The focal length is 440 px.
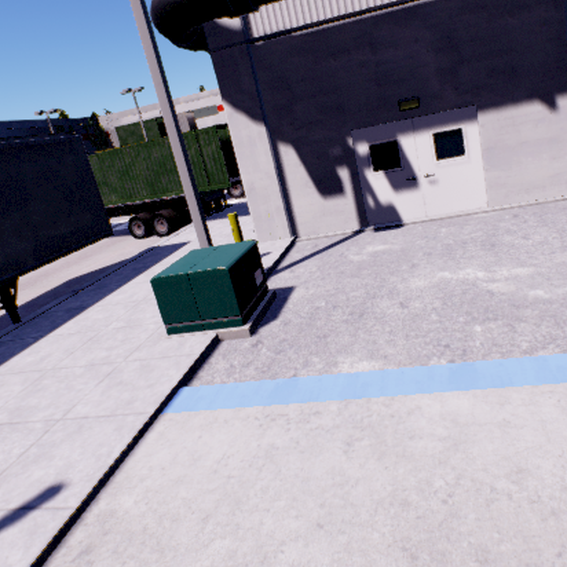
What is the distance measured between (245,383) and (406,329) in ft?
7.25

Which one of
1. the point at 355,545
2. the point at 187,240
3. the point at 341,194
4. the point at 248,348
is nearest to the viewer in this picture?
the point at 355,545

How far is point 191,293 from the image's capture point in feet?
22.8

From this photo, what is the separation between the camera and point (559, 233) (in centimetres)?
776

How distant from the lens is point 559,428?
12.0ft

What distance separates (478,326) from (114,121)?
78.4 metres

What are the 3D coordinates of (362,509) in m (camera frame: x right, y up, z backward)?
(0.62, -1.69, -3.52)

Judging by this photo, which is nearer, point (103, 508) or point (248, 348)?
point (103, 508)

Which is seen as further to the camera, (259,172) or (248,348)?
(259,172)

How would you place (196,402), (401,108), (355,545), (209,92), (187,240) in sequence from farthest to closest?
(209,92) > (187,240) > (401,108) > (196,402) > (355,545)

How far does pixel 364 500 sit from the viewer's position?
141 inches

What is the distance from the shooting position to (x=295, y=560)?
3.31m

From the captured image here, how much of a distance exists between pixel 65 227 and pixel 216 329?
20.2 ft

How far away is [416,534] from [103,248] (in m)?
17.2

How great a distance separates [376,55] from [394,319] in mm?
6713

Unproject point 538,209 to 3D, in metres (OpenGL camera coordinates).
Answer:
(5.81, 1.67, -9.36)

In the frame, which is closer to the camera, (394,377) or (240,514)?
(240,514)

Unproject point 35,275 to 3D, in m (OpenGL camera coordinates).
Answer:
(-8.36, 0.37, -15.98)

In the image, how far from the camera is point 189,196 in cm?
813

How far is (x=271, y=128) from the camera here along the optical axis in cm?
1085

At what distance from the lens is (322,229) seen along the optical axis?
11529 millimetres

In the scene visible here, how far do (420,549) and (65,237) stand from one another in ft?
34.3

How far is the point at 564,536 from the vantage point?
2885mm
